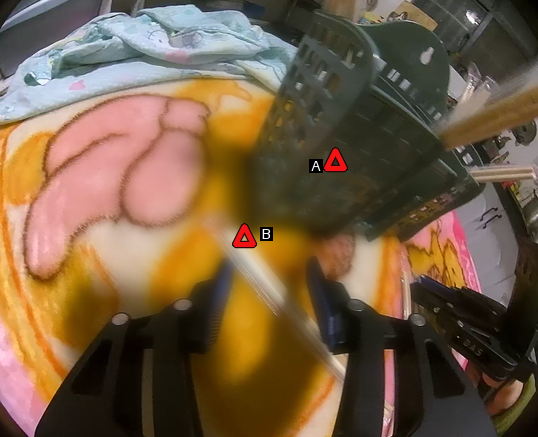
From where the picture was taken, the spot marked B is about 128 millimeters away.
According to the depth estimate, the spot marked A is 85 millimeters from the camera.
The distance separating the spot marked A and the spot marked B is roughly 69 millimeters.
